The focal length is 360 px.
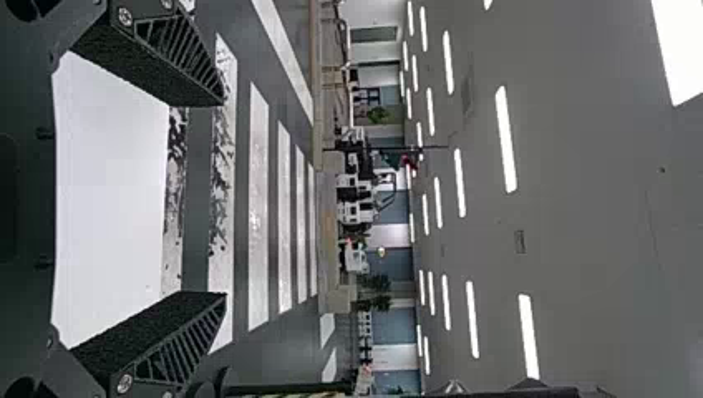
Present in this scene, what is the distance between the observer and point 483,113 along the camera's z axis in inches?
201.57

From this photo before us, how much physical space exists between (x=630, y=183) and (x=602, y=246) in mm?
527

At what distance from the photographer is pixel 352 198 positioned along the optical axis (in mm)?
9473

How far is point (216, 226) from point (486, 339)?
453.6 centimetres

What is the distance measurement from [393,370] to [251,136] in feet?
40.863

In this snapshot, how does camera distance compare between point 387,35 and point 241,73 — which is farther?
point 387,35

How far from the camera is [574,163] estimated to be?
9.362 feet

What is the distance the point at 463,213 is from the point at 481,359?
2.416m

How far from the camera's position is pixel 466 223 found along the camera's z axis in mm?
6268

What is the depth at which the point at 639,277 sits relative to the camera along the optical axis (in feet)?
7.176

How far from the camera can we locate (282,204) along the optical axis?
4252 millimetres

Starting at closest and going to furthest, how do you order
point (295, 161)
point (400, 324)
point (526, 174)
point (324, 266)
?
point (526, 174), point (295, 161), point (324, 266), point (400, 324)

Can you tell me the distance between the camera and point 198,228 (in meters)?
2.232

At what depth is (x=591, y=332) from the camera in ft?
8.862

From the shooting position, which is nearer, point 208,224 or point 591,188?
point 208,224

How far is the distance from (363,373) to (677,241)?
11.982 meters

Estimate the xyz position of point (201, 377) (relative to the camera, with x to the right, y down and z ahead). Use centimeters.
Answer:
(-94.5, 109.3, 217.0)

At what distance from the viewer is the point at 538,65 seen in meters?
3.396

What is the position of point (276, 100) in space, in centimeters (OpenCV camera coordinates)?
(-94.6, -113.5, 420.0)

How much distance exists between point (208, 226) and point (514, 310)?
3.581m

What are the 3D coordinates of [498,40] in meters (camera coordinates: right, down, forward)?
(1.750, -1.948, 4.442)

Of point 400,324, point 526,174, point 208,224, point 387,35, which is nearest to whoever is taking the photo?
point 208,224

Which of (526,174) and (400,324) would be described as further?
(400,324)
